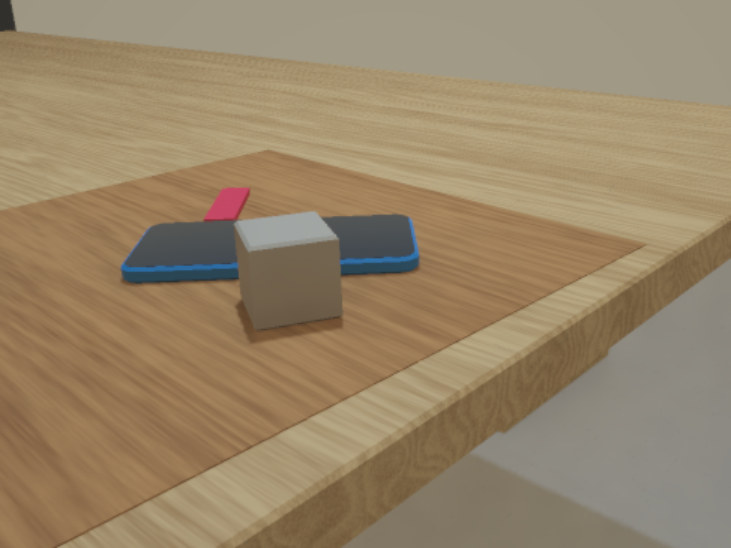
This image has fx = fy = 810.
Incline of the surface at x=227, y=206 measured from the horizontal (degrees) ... 0
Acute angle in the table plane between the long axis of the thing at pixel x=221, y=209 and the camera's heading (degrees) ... 1
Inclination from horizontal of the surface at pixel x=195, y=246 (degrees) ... 0
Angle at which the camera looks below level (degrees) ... 22
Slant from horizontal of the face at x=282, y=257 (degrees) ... 90
